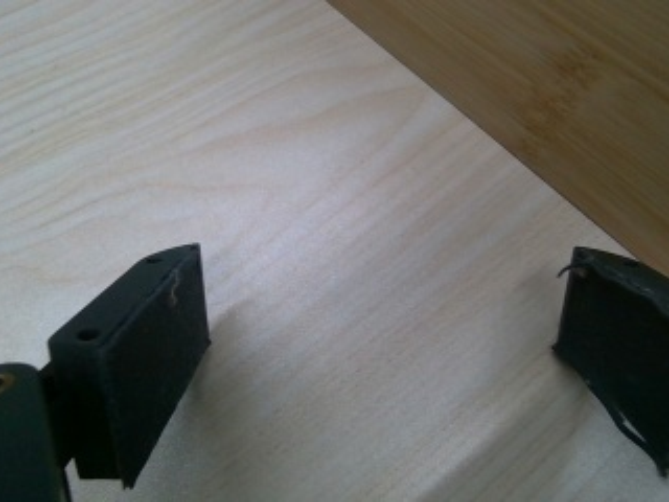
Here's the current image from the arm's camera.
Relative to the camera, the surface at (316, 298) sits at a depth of 10.6 centimeters.
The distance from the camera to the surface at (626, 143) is 9.4 centimeters.
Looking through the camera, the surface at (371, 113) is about 13.3 centimeters away.
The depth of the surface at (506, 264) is 10.9 centimeters.
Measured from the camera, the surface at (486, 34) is 10.9 centimeters away.
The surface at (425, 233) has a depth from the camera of 11.3 centimeters.
